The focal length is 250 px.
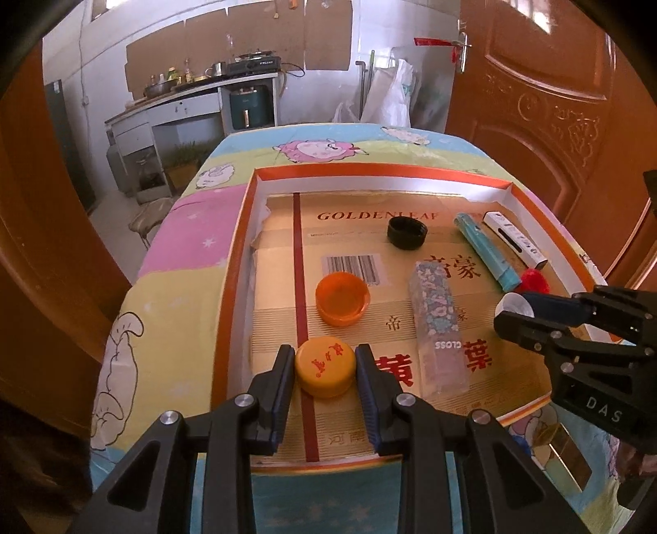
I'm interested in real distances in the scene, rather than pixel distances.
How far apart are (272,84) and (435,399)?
170.1cm

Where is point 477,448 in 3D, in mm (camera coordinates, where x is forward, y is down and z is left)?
(52, 46, -43)

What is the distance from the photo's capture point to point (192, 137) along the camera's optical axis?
1.431 metres

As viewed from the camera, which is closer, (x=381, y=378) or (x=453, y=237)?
(x=381, y=378)

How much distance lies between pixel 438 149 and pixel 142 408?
20.26 inches

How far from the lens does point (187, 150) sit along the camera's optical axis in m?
1.456

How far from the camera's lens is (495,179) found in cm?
22.8

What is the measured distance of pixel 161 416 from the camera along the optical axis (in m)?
0.063

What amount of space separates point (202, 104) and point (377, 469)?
5.539 feet

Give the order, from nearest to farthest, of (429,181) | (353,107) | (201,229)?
(201,229) → (429,181) → (353,107)

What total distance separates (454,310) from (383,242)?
7.8 cm

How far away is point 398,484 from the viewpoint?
0.089 m

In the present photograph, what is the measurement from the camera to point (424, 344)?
0.406 feet

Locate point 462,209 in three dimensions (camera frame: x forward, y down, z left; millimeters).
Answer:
(227, -81, -143)

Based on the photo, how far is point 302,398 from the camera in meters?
0.117

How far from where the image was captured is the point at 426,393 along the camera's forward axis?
0.370 feet

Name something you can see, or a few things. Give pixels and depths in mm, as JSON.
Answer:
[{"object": "sheep-print cloth", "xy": [180, 229], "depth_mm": 203}, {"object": "floral tube", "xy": [438, 328], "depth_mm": 118}, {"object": "black cap", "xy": [406, 233], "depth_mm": 169}, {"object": "kitchen counter", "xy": [184, 98], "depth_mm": 1001}, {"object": "shallow orange-rimmed cardboard tray", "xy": [233, 263], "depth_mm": 139}, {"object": "orange cap", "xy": [341, 302], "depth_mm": 136}]

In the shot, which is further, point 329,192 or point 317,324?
point 329,192
